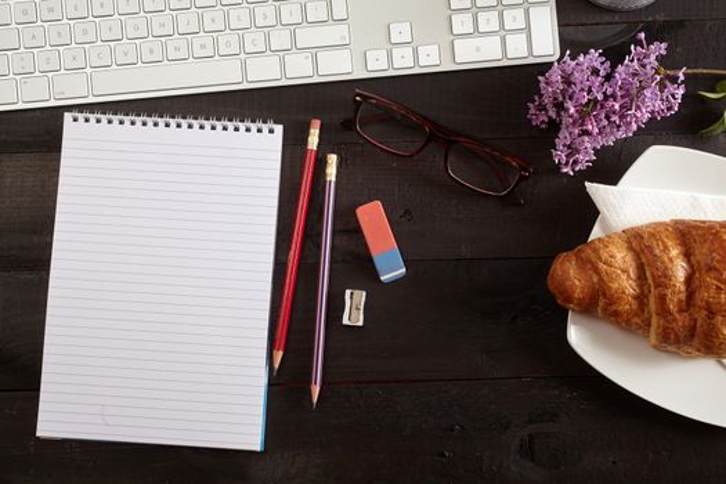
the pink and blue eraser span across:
0.7in
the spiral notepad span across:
6.3in
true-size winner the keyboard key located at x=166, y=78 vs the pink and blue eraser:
The keyboard key
